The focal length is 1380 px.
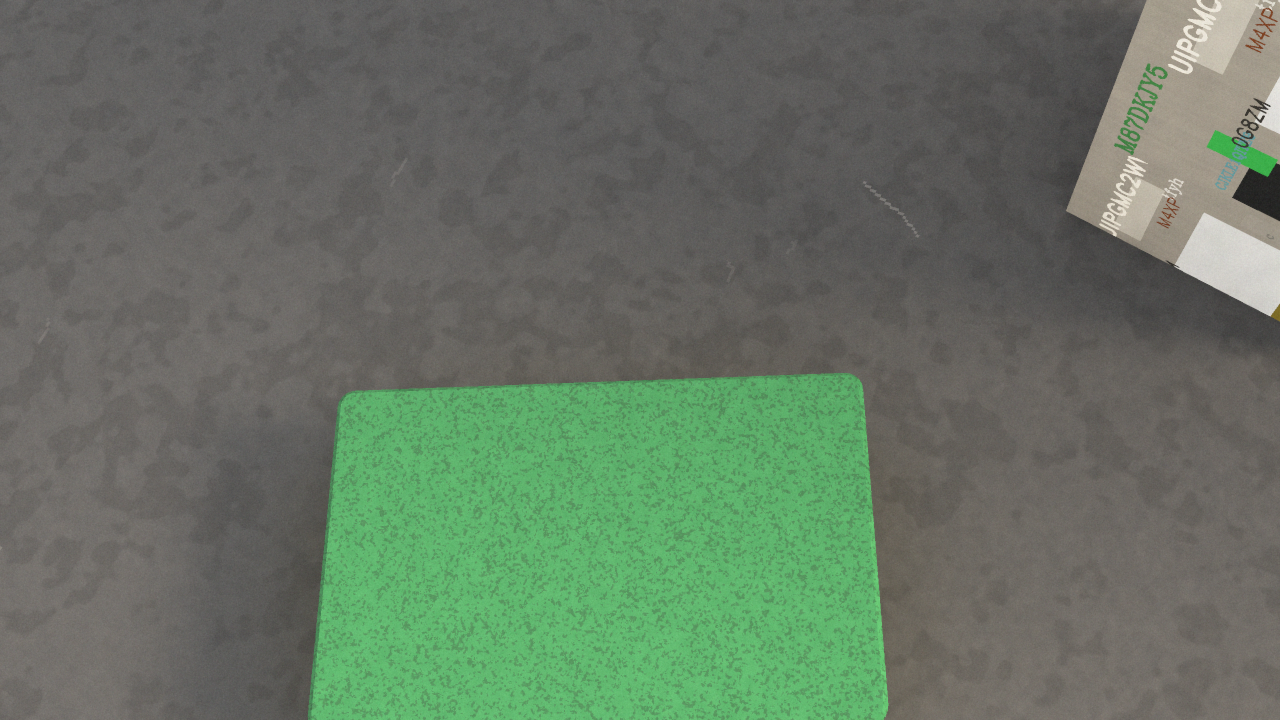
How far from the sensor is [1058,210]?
0.331 metres

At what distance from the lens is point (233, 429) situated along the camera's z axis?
0.324m

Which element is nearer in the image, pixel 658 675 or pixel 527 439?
pixel 658 675

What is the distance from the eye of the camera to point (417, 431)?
0.941 ft

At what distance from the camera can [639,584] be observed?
26.9 cm

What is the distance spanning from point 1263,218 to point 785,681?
141 mm

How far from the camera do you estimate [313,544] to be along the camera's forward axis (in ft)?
1.017

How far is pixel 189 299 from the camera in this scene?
340mm

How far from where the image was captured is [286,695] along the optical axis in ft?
0.970

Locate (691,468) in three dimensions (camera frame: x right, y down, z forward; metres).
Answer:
(0.010, 0.022, 0.279)

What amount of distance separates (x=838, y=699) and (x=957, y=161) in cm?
14.5

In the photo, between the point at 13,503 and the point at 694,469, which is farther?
the point at 13,503

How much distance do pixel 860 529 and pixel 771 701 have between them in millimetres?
38

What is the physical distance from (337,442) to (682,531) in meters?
0.075

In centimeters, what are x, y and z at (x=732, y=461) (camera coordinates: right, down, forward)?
(1.9, 2.0, 27.9)

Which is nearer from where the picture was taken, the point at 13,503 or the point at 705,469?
the point at 705,469

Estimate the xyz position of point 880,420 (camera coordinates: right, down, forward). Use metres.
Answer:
(0.054, 0.014, 0.312)

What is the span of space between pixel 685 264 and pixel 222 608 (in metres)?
0.132

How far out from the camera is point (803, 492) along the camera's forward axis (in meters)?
0.275

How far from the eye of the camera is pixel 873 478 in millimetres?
306

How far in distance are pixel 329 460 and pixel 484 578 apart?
0.213 feet
